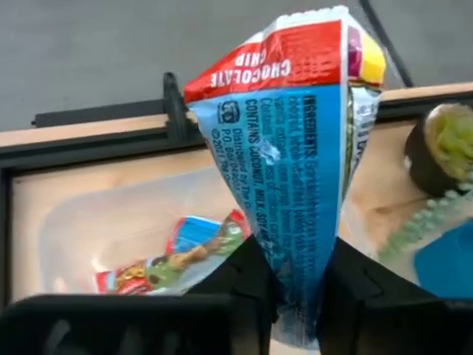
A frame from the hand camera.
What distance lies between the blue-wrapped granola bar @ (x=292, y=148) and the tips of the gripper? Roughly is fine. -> Approx. 6 cm
